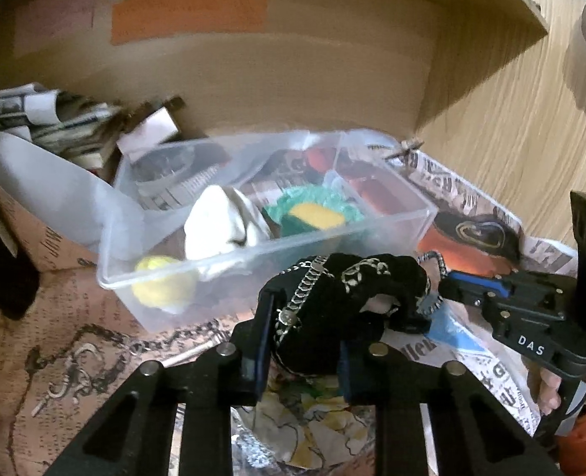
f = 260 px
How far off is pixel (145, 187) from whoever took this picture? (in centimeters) About 24.7 cm from the camera.
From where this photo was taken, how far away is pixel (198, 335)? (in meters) About 0.168 m.
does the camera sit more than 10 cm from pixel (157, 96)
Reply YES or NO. YES
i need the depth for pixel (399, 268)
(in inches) 5.6 in from the camera.
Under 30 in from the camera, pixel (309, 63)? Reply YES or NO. YES
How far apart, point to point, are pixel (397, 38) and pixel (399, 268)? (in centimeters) I'd say 39.3 cm.
